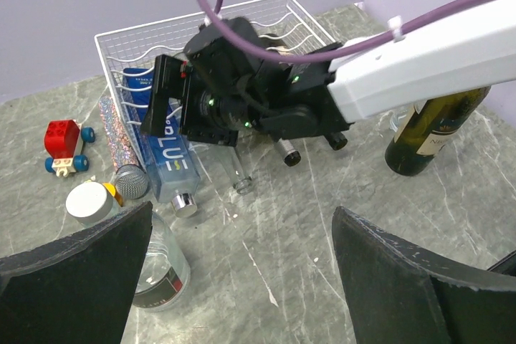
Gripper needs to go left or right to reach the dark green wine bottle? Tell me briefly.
Easy: right.

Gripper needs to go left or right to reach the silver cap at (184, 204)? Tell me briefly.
Easy: left.

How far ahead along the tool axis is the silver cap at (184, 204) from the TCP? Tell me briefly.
16.6 cm ahead.

